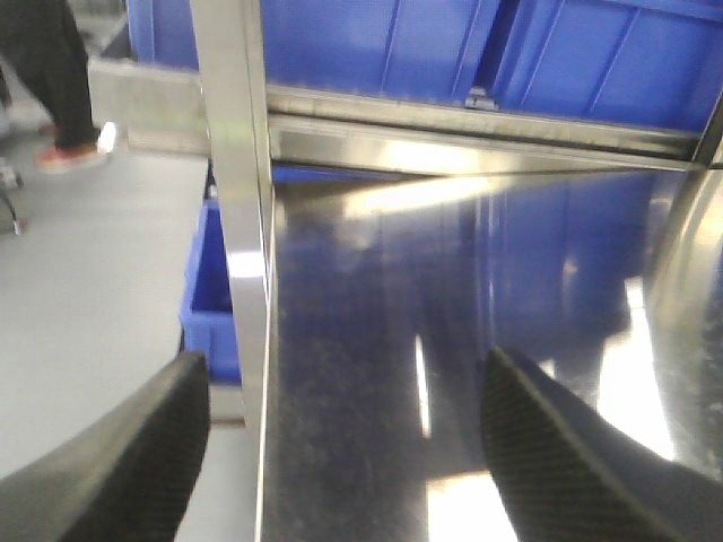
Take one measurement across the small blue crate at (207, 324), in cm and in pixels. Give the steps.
True size ≈ 28.8 cm
Endpoints: (195, 234), (215, 380)
Apparent size = √((215 - 195)² + (380 - 234)²) = 147 px
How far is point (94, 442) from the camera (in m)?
0.081
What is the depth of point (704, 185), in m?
0.692
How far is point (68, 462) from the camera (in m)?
0.076
